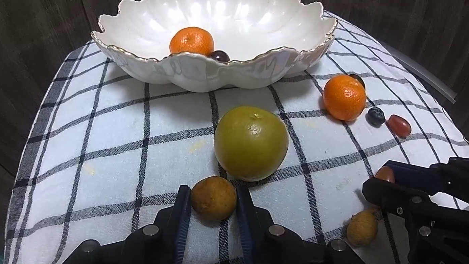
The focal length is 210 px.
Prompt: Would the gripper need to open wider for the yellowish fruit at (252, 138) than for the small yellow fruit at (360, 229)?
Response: yes

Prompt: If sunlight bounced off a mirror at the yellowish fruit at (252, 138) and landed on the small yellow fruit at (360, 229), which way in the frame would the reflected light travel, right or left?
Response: right

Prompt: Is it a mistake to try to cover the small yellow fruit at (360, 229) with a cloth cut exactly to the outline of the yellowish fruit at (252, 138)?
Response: no

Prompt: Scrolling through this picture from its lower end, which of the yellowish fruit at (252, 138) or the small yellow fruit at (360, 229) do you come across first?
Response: the small yellow fruit

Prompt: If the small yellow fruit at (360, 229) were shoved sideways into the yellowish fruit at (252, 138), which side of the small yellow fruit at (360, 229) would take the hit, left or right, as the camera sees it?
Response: left

